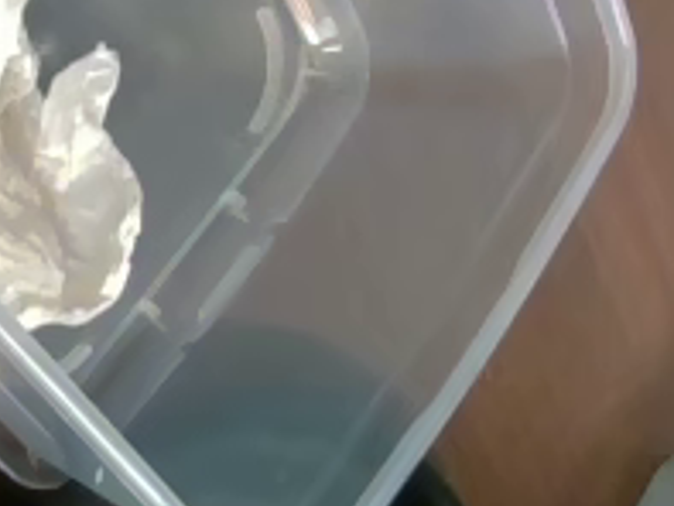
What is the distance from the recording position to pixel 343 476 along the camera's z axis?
27.4 cm

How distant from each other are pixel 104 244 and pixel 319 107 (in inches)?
5.85

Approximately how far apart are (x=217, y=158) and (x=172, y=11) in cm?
4.9

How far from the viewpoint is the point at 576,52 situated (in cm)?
32.8

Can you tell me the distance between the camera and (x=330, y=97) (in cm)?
38.4

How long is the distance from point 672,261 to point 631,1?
0.14m

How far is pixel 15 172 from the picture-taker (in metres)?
0.24

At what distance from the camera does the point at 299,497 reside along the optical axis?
0.889 ft

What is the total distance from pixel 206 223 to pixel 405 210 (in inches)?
2.47

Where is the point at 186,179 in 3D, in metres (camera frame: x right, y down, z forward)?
(-0.047, -0.023, 0.348)

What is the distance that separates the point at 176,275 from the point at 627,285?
30.6 cm

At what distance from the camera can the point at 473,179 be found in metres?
0.33

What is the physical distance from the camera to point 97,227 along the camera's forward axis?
0.25 metres

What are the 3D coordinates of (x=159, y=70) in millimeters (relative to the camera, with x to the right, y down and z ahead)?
(-53, -55, 333)

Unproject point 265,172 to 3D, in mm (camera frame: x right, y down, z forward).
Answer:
(-25, -26, 372)

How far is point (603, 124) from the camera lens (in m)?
0.33

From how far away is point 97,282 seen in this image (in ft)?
0.81

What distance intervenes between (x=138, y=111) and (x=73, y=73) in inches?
3.25
